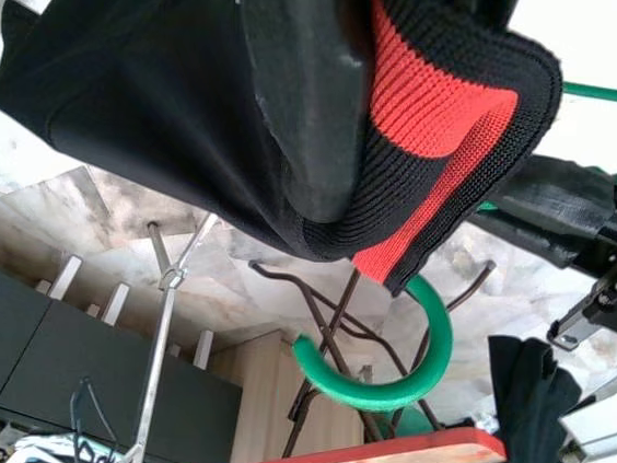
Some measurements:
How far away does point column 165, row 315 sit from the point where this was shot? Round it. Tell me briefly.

Depth: 39 inches.

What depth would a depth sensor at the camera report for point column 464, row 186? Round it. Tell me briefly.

3 inches.

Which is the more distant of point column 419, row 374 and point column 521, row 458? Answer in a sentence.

The farther one is point column 521, row 458.

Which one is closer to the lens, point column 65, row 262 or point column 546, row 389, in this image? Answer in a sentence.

Point column 546, row 389 is closer.

